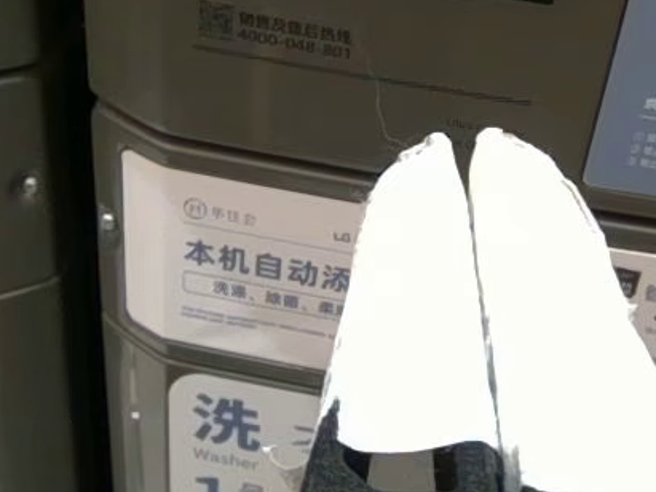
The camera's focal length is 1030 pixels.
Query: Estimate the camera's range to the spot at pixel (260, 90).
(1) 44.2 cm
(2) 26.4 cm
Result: (1) 44.2 cm
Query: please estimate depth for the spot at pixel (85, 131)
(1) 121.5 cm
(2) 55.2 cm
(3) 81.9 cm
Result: (2) 55.2 cm
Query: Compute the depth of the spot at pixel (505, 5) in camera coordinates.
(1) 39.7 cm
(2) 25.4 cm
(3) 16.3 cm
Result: (1) 39.7 cm
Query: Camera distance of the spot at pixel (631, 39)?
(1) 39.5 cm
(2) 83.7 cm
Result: (1) 39.5 cm
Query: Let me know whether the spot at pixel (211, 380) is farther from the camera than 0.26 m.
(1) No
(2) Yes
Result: (2) Yes
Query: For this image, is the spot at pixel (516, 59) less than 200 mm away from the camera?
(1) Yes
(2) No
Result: (2) No
